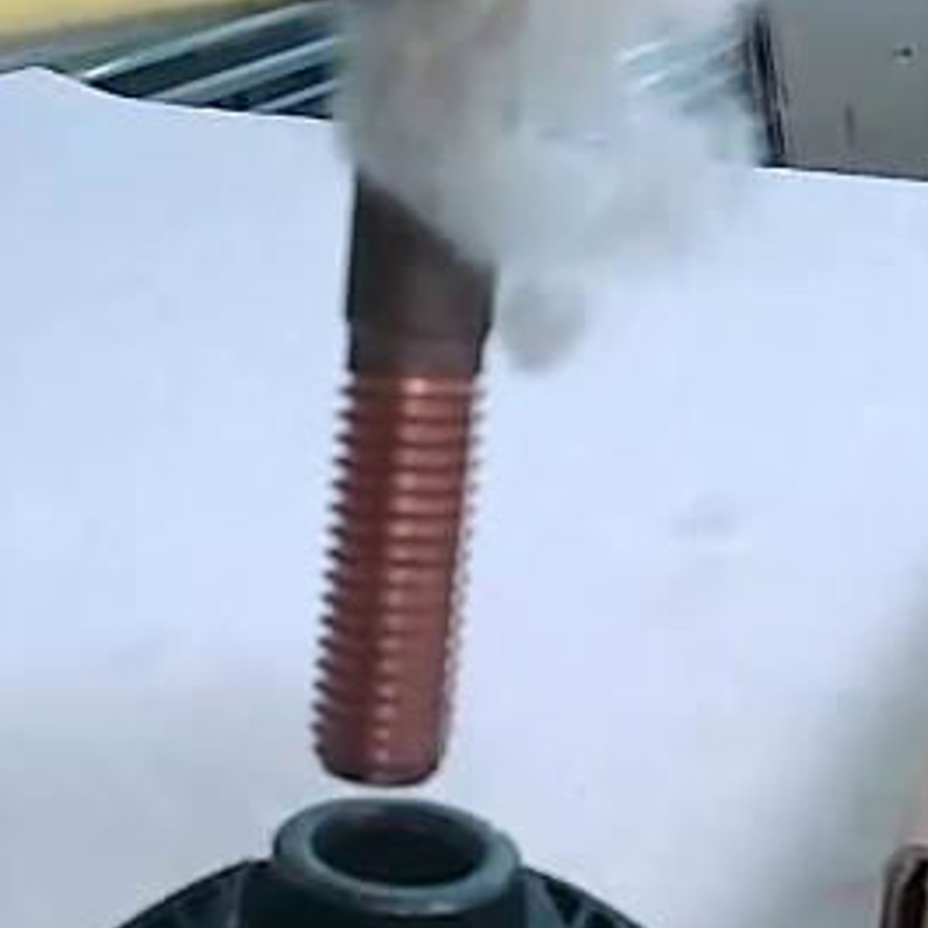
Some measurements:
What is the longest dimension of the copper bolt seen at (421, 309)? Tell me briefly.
About 35mm.

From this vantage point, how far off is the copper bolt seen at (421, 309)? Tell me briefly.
Roughly 92mm.

